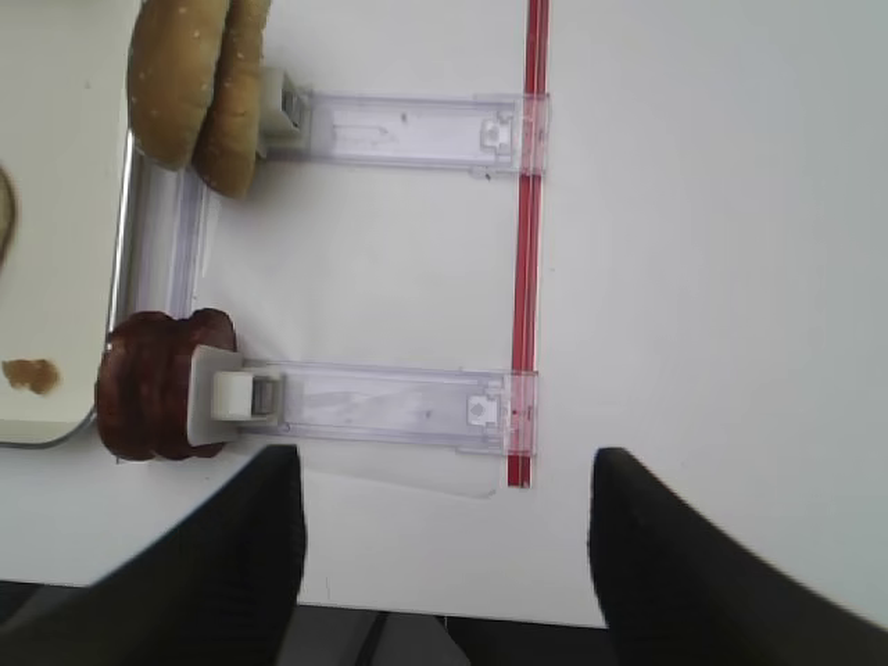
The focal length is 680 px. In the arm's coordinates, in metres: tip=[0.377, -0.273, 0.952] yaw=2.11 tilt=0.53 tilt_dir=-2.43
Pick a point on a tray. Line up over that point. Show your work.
Tray: at (65, 149)
Spot straight below the gripper: (486, 444)
Offset right in the picture ≈ -0.202 m
Offset up in the picture ≈ 0.141 m
Picture right, in the arm's axes = (cos(yaw), sin(yaw)) = (cos(2.11), sin(2.11)) = (-0.513, 0.858)
Picture up, in the arm's axes = (-sin(yaw), cos(yaw)) = (-0.858, -0.513)
Move = offset right × picture right + offset up × picture up = -0.202 × (-0.513, 0.858) + 0.141 × (-0.858, -0.513) = (-0.017, -0.246) m
Goal = tip + move = (0.377, -0.273) + (-0.017, -0.246) = (0.360, -0.519) m
Distance to move = √((-0.017)² + (-0.246)²) = 0.247 m
Lined up already (within 0.02 m)? 0.247 ≥ 0.02, so no
